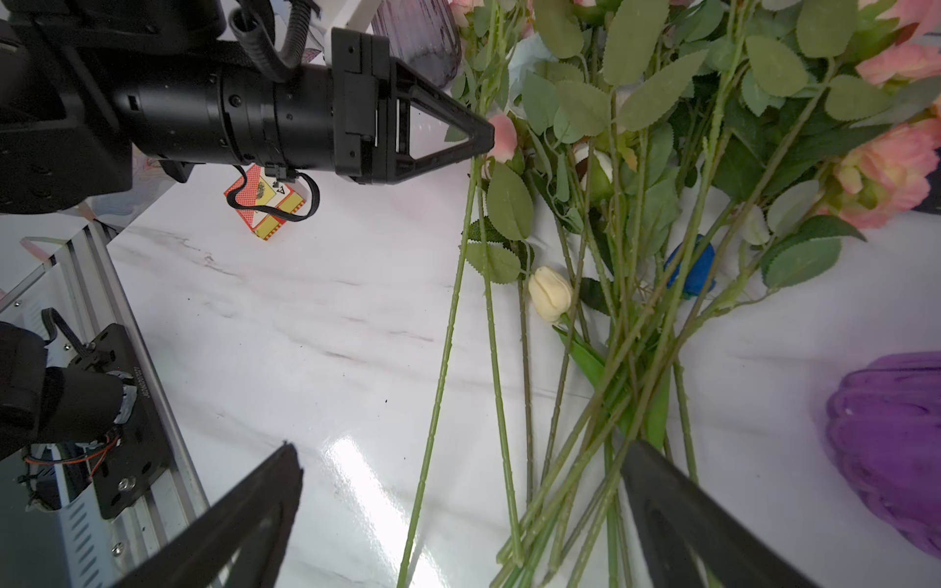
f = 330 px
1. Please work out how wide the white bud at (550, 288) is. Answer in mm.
It measures about 38 mm.
